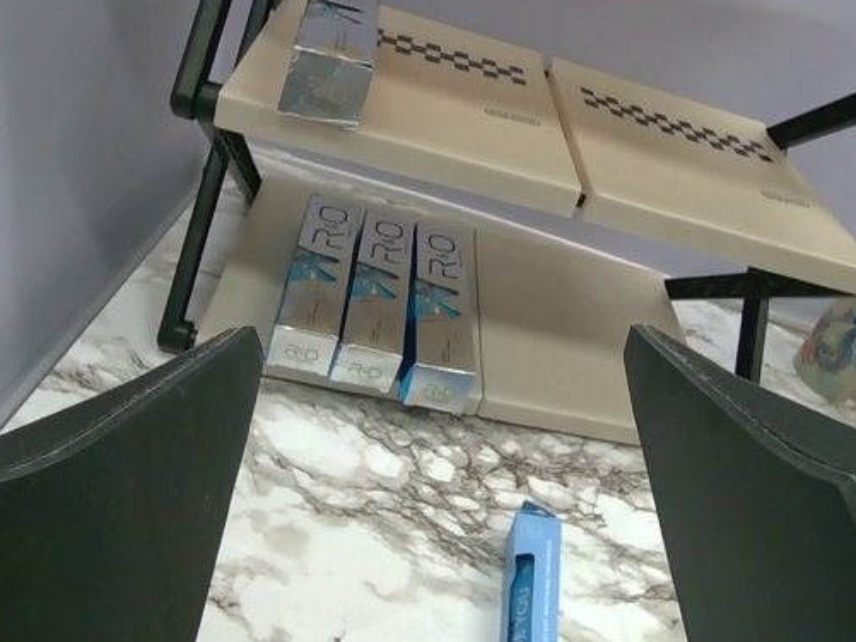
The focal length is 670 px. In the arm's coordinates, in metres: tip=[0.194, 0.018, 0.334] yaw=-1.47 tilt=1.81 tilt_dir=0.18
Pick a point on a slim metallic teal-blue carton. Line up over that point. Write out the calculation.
Slim metallic teal-blue carton: pixel (532, 577)
Spot straight below the gripper: below the image
Gap right in the image ≈ 0.142 m
Gap up in the image ≈ 0.115 m
Image right, in the arm's axes = (cos(yaw), sin(yaw)) = (cos(-1.47), sin(-1.47)) = (0.101, -0.995)
Image up, in the arm's axes = (-sin(yaw), cos(yaw)) = (0.995, 0.101)
Move = gap right × image right + gap up × image up = 0.142 × (0.101, -0.995) + 0.115 × (0.995, 0.101) = (0.129, -0.130) m
Target = tip + move = (0.194, 0.018) + (0.129, -0.130) = (0.323, -0.112) m
Distance to move = √(0.129² + (-0.130)²) = 0.183 m
Lined up already (within 0.02 m)? 0.183 ≥ 0.02, so no
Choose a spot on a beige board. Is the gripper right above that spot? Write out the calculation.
Beige board: pixel (679, 171)
Spot straight below the gripper: below the image
Gap right in the image ≈ 0.208 m
Gap up in the image ≈ 0.347 m
Image right, in the arm's axes = (cos(yaw), sin(yaw)) = (cos(-1.47), sin(-1.47)) = (0.101, -0.995)
Image up, in the arm's axes = (-sin(yaw), cos(yaw)) = (0.995, 0.101)
Move = gap right × image right + gap up × image up = 0.208 × (0.101, -0.995) + 0.347 × (0.995, 0.101) = (0.366, -0.172) m
Target = tip + move = (0.194, 0.018) + (0.366, -0.172) = (0.560, -0.154) m
Distance to move = √(0.366² + (-0.172)²) = 0.404 m
Lined up (within 0.02 m)? 0.404 ≥ 0.02, so no
